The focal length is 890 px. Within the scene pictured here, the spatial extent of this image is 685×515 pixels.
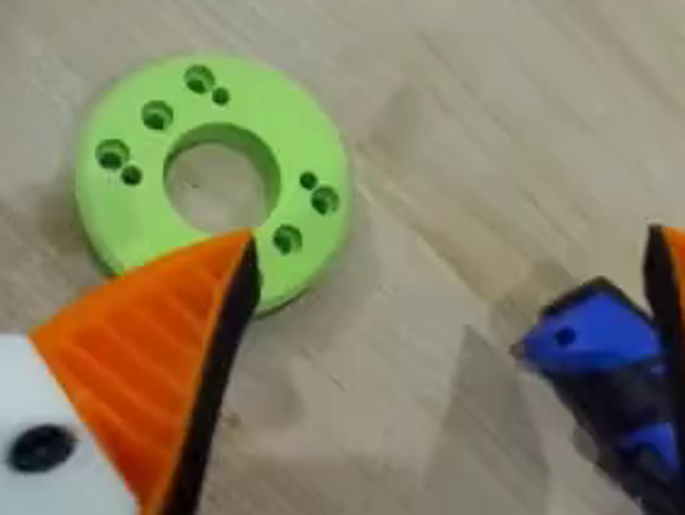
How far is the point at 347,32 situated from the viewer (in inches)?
13.35

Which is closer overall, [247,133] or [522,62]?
[247,133]

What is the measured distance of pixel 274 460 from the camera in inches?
11.82

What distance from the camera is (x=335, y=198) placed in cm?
30.4

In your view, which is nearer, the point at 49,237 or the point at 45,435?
the point at 45,435

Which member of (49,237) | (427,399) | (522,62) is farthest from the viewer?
(522,62)

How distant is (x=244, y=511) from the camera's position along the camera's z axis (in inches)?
11.57

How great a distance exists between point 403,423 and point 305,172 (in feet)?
0.310

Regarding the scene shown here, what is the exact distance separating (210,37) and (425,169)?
0.092 metres

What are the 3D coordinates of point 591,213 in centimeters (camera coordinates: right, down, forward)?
(10.3, -1.8, 36.0)

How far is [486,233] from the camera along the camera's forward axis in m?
0.342

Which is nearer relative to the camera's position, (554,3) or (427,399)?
(427,399)

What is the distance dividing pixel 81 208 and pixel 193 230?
0.034 meters

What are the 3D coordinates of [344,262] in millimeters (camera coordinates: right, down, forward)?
(1, 2, 321)

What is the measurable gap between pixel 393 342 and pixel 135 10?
148mm

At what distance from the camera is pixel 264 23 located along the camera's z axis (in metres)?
0.329

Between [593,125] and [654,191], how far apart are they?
39 mm

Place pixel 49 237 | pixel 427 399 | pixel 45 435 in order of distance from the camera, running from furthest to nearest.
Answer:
pixel 427 399, pixel 49 237, pixel 45 435

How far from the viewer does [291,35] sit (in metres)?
0.332

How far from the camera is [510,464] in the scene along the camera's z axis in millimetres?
326

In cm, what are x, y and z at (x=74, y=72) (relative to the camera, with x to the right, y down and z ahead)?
(-8.9, -6.2, 30.3)

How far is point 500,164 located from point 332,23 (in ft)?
0.282

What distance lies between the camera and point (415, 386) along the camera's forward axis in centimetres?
32.1
